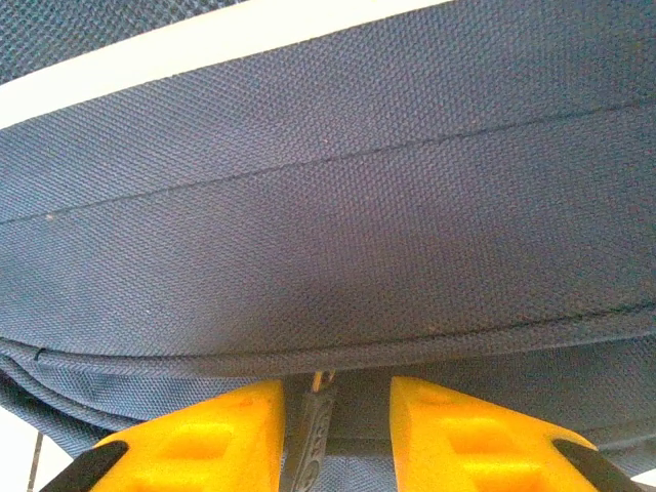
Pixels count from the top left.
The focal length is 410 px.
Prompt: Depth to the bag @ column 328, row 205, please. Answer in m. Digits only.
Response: 0.080

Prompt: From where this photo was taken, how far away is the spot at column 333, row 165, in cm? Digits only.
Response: 7.9

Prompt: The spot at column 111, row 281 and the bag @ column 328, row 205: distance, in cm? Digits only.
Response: 5.3

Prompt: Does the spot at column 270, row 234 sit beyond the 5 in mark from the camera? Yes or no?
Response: No

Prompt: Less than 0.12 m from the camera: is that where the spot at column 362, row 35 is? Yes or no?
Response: Yes

